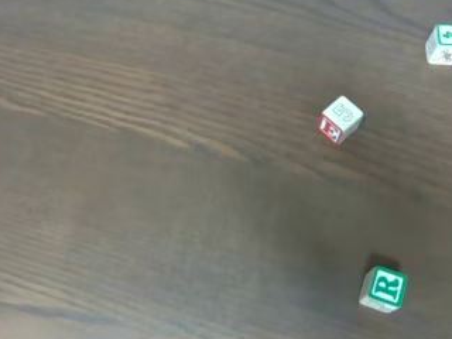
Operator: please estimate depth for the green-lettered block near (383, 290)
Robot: About 15.4 in.
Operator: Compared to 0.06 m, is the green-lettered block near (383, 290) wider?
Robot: No.
